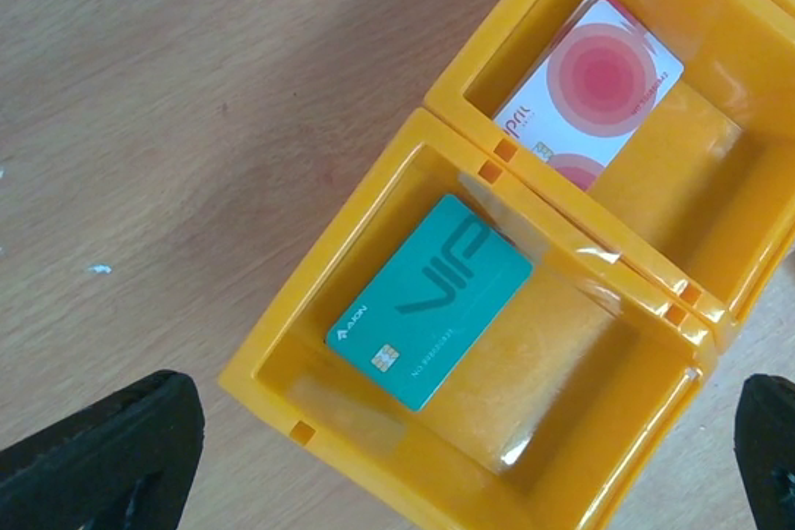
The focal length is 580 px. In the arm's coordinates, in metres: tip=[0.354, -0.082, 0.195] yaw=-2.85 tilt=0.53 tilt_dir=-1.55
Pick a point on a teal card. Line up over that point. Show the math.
Teal card: at (407, 330)
Where the gripper would land: (412, 298)
Gap right in the picture ~ -0.002 m
Gap up in the picture ~ -0.014 m
Picture right, in the arm's axes = (cos(yaw), sin(yaw)) = (cos(-2.85), sin(-2.85)) = (-0.958, -0.287)
Picture up, in the arm's axes = (-sin(yaw), cos(yaw)) = (0.287, -0.958)
Move = gap right * picture right + gap up * picture up = -0.002 * (-0.958, -0.287) + (-0.014) * (0.287, -0.958) = (-0.002, 0.014) m
Target = tip + move = (0.354, -0.082) + (-0.002, 0.014) = (0.352, -0.068) m
Length of the move = sqrt((-0.002)**2 + 0.014**2) = 0.014 m
Lined up before the move (within 0.02 m)? 0.014 < 0.02, so yes
